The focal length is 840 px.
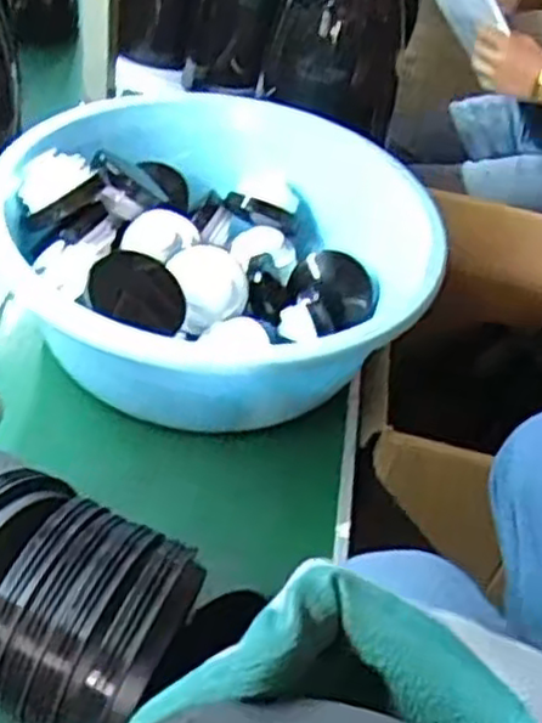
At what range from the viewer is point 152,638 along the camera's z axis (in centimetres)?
45.6

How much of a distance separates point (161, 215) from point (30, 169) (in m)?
0.116

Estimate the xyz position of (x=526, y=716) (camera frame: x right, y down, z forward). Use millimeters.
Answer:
(71, 100, 246)

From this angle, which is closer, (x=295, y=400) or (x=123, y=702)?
(x=123, y=702)

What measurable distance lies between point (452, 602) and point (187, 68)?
870mm

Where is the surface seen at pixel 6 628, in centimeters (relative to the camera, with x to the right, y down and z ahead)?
(-14.5, 14.6, 45.4)

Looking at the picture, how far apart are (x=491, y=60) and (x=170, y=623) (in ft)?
3.496

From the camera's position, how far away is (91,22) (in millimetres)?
932

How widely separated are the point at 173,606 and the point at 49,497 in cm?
9.5

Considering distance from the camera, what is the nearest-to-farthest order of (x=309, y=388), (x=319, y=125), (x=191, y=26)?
(x=309, y=388) → (x=319, y=125) → (x=191, y=26)

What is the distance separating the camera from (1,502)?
47.4 cm

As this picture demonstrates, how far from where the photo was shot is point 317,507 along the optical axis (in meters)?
0.697

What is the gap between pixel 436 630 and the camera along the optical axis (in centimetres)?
26.6

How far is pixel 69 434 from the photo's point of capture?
0.685 m

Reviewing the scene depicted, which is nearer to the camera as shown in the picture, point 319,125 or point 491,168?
point 319,125

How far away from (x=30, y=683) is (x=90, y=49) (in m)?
0.757

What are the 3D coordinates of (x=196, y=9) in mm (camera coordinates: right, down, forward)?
(-107, -497, 1177)

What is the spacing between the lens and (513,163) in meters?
1.405

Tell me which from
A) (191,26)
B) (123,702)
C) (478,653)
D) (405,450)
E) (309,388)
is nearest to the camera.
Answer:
(478,653)

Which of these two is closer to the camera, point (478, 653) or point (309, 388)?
point (478, 653)

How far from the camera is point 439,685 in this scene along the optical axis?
259 mm

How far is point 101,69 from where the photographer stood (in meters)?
0.966

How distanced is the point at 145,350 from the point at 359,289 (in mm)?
309
